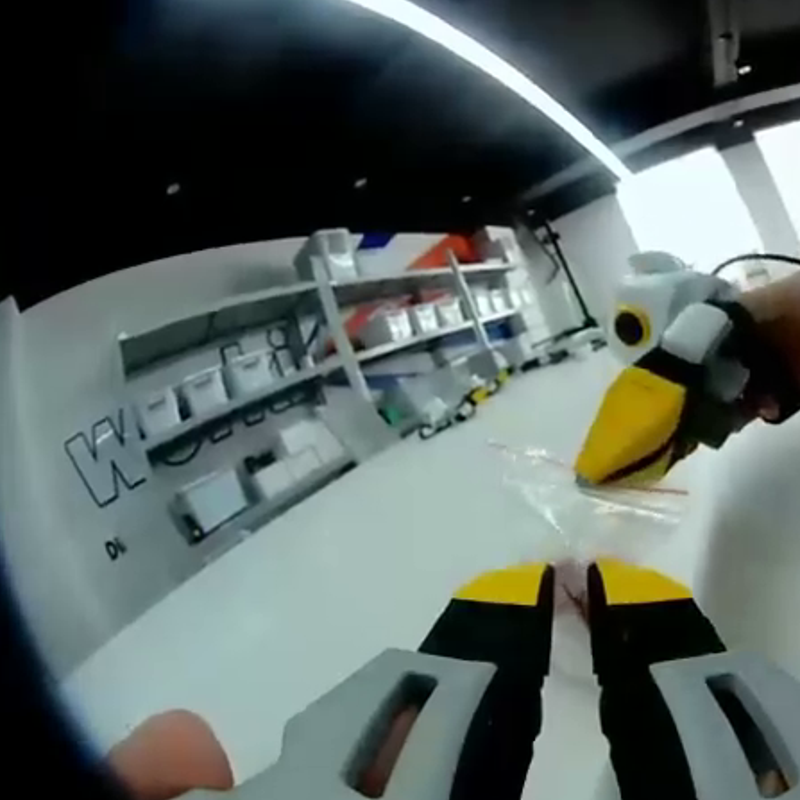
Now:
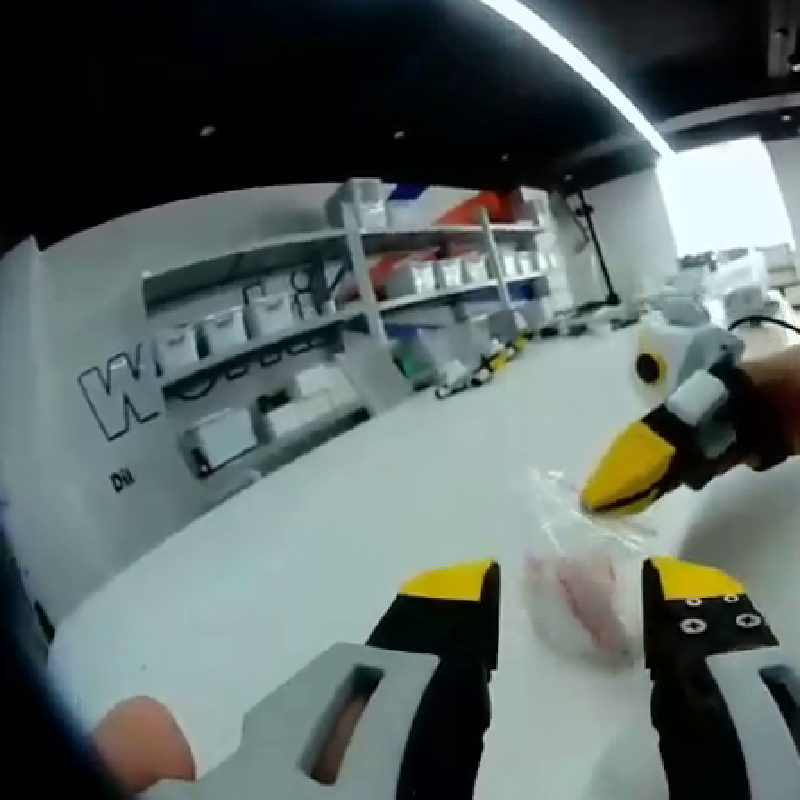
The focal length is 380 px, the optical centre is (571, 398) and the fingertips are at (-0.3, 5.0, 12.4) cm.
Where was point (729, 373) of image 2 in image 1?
[727, 305]
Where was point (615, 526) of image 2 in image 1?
[631, 497]
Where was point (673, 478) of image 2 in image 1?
[688, 432]
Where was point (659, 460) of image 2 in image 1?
[669, 406]
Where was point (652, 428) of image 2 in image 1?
[650, 370]
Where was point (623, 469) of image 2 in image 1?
[624, 426]
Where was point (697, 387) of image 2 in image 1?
[693, 318]
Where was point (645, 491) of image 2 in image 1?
[660, 448]
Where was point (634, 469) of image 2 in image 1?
[639, 422]
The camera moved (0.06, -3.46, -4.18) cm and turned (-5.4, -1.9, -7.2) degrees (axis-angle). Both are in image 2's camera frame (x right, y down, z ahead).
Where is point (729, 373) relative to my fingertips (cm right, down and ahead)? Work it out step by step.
Same point in image 1: (727, 305)
Lens distortion: small
Without the rotation = (727, 305) rotated by (5.4, 1.9, 7.2) degrees = (759, 287)
Shift in y = 287 - 373 = -86 px
Pixels from centre = 287 - 398 = -111 px
Depth = (focal length × move down - pixels from centre × move ahead) / shift = (380 × (-3.46) - (-111) × (-4.18)) / (-86) = (-1314.8 - 463.98) / (-86) = -1778.78 / (-86) = 20.7 cm
Right of the camera ≈ 9.1 cm
Down from the camera ≈ -1.4 cm
Offset = (right, down, depth) - fingertips = (9.1, -1.4, 20.7) - (-0.3, 5.0, 12.4) = (9.4, -6.4, 8.3) cm
Is that point where the fingertips would close? no
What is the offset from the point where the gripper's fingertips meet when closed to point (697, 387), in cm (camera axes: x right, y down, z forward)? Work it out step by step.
Same point in image 1: (693, 318)
Lens distortion: small
Without the rotation = (693, 318) rotated by (5.4, 1.9, 7.2) degrees = (722, 296)
Shift in y = 296 - 387 = -91 px
Pixels from centre = 296 - 398 = -102 px
Depth = (focal length × move down - pixels from centre × move ahead) / shift = (380 × (-3.46) - (-102) × (-4.18)) / (-91) = (-1314.8 - 426.36) / (-91) = -1741.16 / (-91) = 19.1 cm
Right of the camera ≈ 6.6 cm
Down from the camera ≈ -0.6 cm
Offset = (right, down, depth) - fingertips = (6.6, -0.6, 19.1) - (-0.3, 5.0, 12.4) = (6.9, -5.6, 6.7) cm
Is that point where the fingertips would close? no
